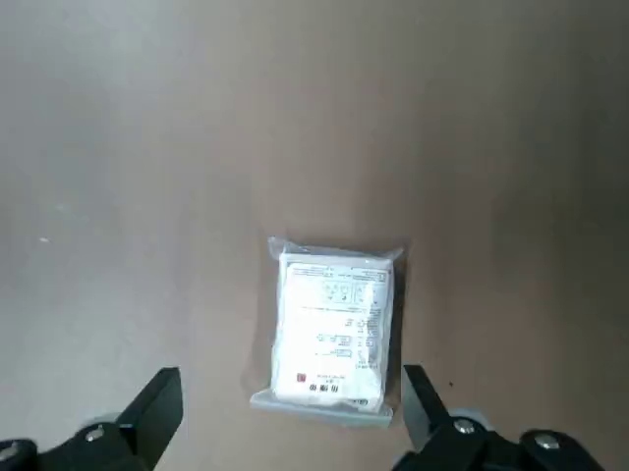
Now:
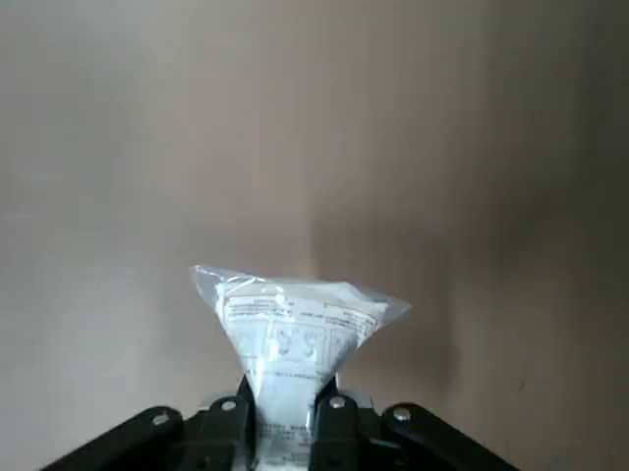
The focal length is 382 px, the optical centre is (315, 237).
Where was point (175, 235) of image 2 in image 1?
[179, 258]
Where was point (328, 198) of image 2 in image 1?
[299, 232]
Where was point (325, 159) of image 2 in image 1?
[297, 202]
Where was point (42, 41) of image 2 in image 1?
[86, 109]
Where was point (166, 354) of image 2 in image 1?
[167, 354]
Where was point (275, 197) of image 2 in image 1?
[258, 230]
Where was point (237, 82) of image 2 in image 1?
[232, 144]
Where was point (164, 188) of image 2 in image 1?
[172, 222]
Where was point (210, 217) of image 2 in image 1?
[208, 244]
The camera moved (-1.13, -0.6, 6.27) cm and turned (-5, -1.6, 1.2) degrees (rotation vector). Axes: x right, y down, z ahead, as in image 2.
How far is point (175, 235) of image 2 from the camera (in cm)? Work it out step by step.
In image 1: (179, 258)
Lens distortion: small
With the camera's turn undone = (179, 258) rotated by (5, 1.6, -1.2) degrees = (191, 227)
Disparity in x = 191 - 175 = 16 px
Pixels from centre = 191 - 315 = -124 px
Depth = (focal length · move right - pixels from centre · move ahead) / disparity = (382 · (-1.13) - (-124) · 6.27) / 16 = (-431.66 - (-777.48)) / 16 = 345.82 / 16 = 21.6 cm
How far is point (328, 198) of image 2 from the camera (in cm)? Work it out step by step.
In image 1: (299, 232)
Lens distortion: small
With the camera's turn undone = (299, 232) rotated by (5, 1.6, -1.2) degrees = (309, 199)
Disparity in x = 309 - 328 = -19 px
Pixels from centre = 309 - 315 = -6 px
Depth = (focal length · move right - pixels from centre · move ahead) / disparity = (382 · (-1.13) - (-6) · 6.27) / (-19) = (-431.66 - (-37.62)) / (-19) = -394.04 / (-19) = 20.7 cm
